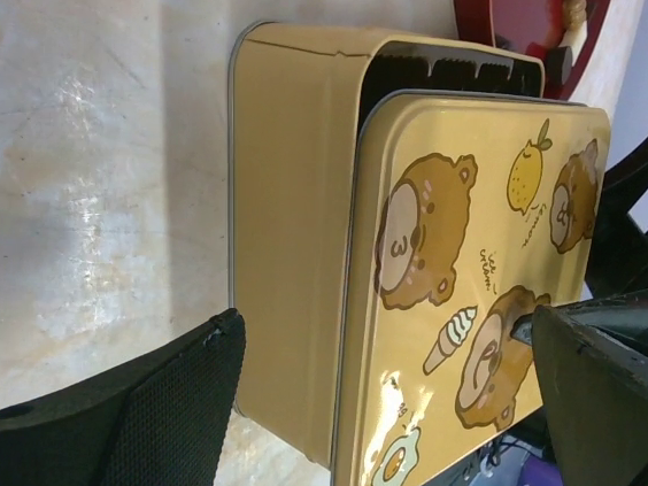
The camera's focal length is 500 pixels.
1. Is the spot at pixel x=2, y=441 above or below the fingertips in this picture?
Below.
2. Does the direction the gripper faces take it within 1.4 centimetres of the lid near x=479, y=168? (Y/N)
N
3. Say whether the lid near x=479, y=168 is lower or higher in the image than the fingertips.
Higher.
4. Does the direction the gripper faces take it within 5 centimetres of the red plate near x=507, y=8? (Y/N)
N
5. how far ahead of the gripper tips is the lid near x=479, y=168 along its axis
0.070 metres.
